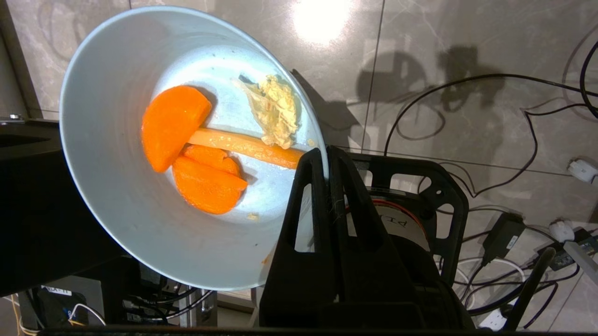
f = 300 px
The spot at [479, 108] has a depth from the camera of 0.671 meters.
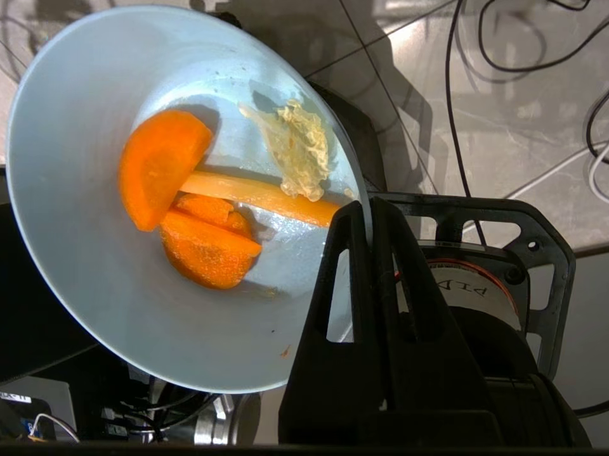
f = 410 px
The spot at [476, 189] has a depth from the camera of 0.751 meters.
